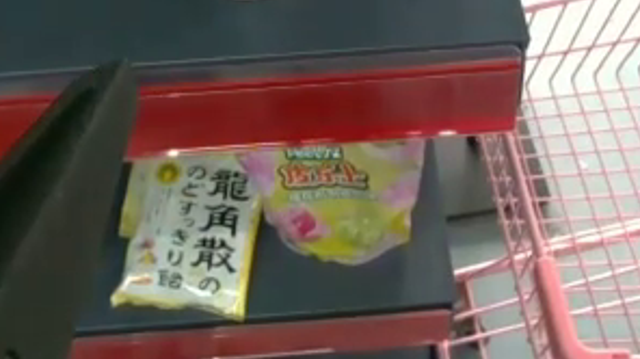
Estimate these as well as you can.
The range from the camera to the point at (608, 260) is 1.182 m.
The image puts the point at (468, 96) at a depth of 0.328 m.
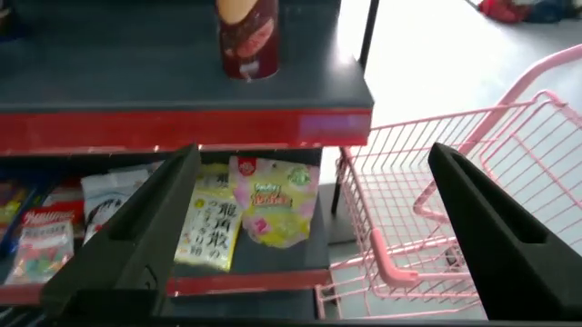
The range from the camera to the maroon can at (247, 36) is 0.282 m.
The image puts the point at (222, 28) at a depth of 0.284 m.
